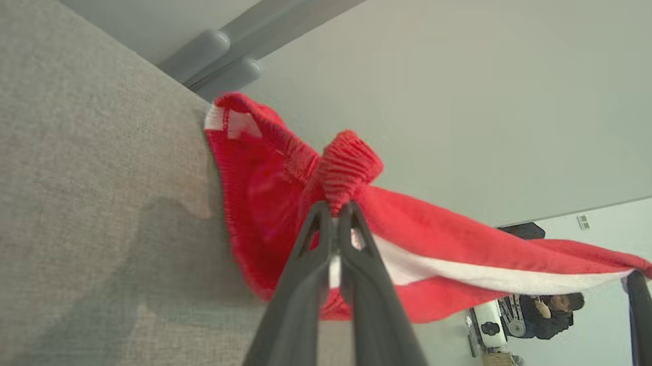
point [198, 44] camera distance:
467 millimetres
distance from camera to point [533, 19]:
456 millimetres
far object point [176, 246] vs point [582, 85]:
Point [582, 85]
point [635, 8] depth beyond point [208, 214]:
246 millimetres
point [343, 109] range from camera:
608 millimetres
